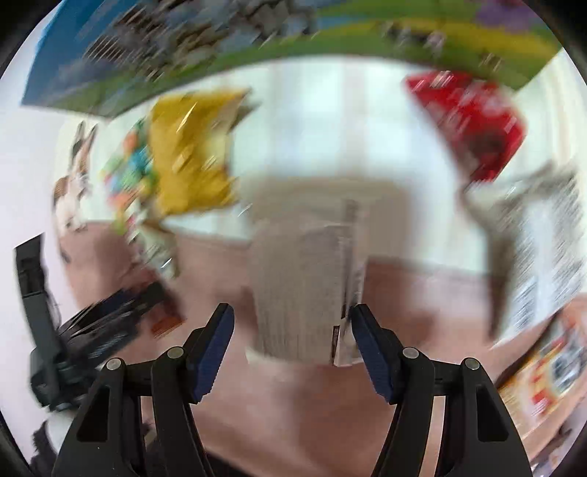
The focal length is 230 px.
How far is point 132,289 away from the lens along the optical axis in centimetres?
20.8

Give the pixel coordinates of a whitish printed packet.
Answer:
(305,294)

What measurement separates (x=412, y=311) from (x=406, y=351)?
4.3 cm

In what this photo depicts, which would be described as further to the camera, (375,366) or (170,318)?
(170,318)

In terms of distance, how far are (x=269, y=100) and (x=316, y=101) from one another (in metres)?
0.027

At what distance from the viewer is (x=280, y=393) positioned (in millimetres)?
167

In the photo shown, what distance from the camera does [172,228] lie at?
0.514 ft

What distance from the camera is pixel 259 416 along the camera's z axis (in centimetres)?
18.8

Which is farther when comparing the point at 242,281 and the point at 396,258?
the point at 242,281

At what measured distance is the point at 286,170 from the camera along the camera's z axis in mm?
112

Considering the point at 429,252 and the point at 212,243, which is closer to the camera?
the point at 429,252

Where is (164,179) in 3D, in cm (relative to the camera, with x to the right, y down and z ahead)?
(-8.4, -4.6, 12.9)

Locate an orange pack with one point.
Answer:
[543, 374]

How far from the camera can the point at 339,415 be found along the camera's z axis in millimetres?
152

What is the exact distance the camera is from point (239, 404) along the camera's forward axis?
0.638ft

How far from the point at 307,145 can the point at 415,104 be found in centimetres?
6.0

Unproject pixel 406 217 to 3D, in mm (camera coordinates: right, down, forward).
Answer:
(55, -15, 97)

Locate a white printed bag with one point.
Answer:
(543, 257)

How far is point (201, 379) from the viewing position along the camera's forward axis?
0.066m

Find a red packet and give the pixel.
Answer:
(473, 121)

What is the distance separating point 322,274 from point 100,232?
27.9cm
